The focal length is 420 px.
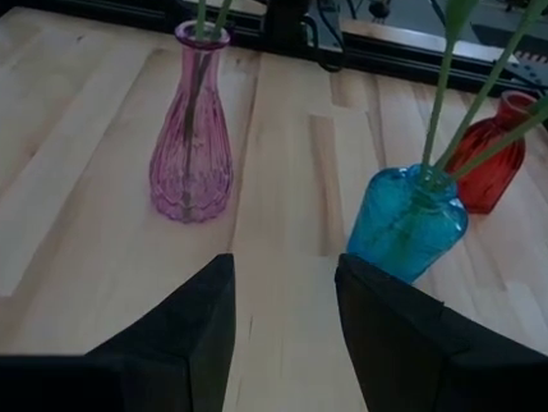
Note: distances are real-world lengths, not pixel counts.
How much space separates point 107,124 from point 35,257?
160 mm

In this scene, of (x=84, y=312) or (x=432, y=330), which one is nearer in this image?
(x=432, y=330)

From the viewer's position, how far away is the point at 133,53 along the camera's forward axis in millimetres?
490

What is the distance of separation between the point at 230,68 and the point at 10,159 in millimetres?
273

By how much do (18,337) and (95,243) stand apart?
0.080m

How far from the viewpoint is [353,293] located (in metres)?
0.093

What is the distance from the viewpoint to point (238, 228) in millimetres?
336

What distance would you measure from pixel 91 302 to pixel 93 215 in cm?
7.6

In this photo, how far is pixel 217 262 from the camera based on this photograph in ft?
0.319

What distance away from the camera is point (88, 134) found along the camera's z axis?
376 millimetres

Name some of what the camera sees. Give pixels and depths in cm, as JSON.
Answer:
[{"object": "blue vase", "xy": [408, 224], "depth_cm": 27.0}]

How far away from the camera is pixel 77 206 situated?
31.7 cm

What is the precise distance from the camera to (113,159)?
36.1 cm

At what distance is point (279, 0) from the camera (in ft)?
1.736

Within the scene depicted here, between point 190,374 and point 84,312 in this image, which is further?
point 84,312

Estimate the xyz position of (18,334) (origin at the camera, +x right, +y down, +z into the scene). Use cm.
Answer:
(-15.6, 7.8, 24.3)

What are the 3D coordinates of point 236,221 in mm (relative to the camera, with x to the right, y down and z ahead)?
(-31, 13, 340)

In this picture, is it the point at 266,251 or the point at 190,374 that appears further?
the point at 266,251
